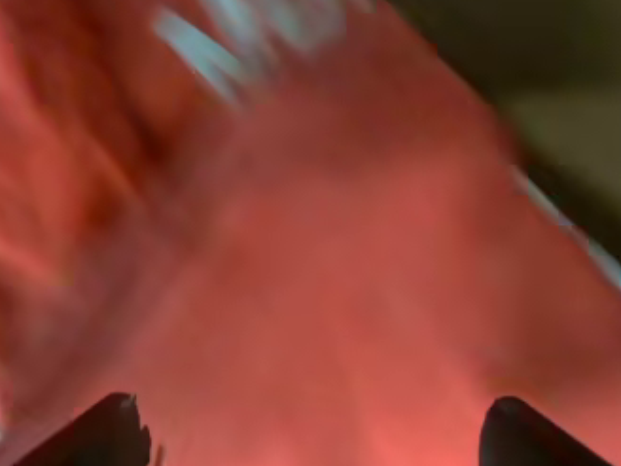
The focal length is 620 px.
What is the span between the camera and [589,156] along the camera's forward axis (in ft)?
0.48

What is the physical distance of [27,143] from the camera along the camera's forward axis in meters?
0.17

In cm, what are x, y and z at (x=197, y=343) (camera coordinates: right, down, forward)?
(-3.1, 3.1, 17.3)

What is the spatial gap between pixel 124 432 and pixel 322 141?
8.7 cm

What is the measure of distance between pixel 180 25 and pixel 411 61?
62 mm

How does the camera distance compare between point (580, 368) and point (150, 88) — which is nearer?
point (580, 368)

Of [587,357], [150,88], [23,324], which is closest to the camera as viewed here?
[587,357]

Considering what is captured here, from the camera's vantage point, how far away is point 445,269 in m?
0.14

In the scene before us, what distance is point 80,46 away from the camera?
167mm

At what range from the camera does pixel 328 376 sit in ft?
0.52

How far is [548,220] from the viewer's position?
0.14 meters

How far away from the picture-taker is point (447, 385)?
0.479 feet

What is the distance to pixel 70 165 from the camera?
0.551 ft

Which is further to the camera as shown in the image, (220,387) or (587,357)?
(220,387)

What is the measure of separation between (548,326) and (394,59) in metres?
0.07

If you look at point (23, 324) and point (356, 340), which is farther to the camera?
point (23, 324)

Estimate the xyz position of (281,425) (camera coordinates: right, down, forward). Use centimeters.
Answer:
(-0.8, 5.1, 16.5)

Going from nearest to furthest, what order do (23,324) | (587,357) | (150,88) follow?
1. (587,357)
2. (150,88)
3. (23,324)

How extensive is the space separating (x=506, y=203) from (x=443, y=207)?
0.01m

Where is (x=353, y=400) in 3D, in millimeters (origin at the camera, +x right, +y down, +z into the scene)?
(11, 42, 156)

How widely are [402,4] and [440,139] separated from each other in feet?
0.13

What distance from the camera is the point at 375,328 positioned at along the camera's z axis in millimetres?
151

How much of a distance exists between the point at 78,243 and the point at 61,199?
0.54 inches
